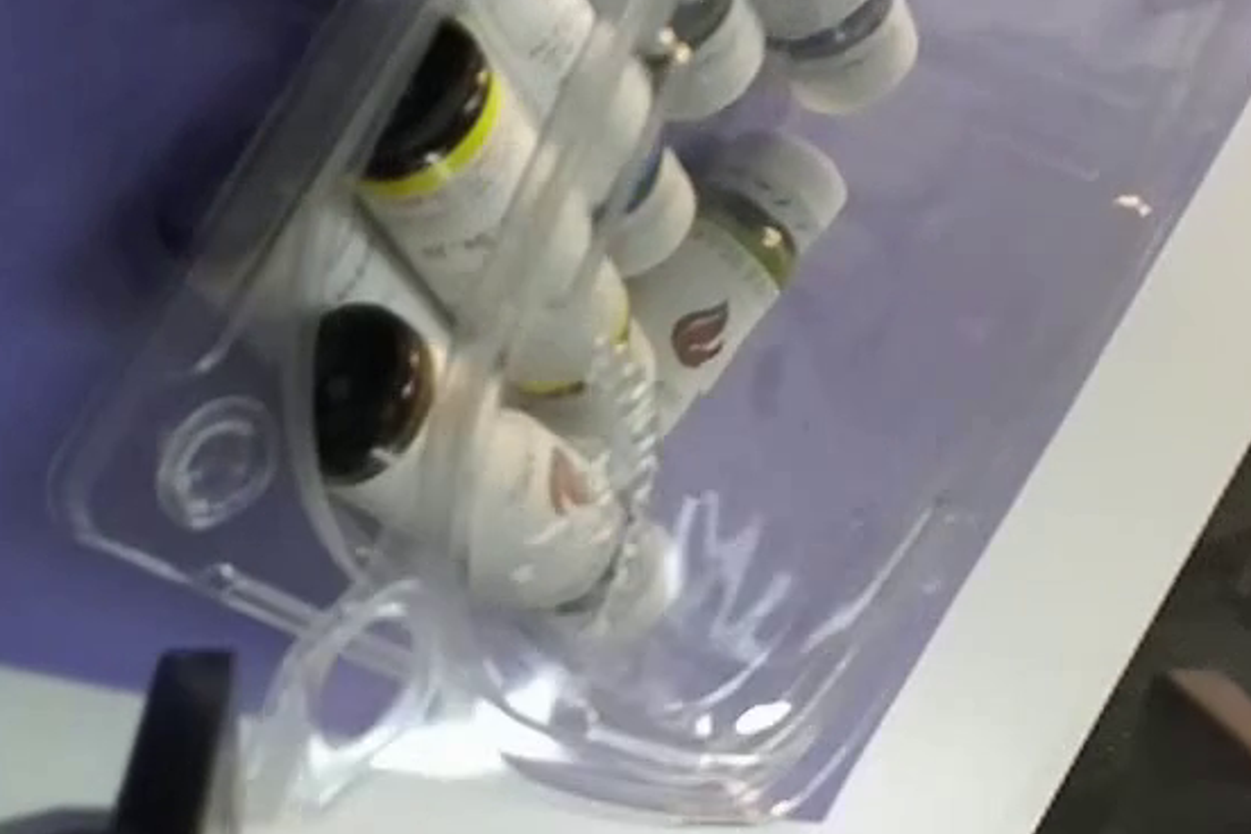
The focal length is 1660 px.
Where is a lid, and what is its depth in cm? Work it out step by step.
Location: (449, 87)
Edges: (399, 177), (475, 43)
Size in the image = √((475 − 399)² + (177 − 43)²) = 154 px
Real size ≈ 1.9 cm
Distance = focal length × real size ÷ size in the image = 1660 × 1.9 ÷ 154 = 20.5 cm
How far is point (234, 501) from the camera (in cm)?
17.7
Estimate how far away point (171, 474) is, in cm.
17.1
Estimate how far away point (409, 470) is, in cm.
21.1
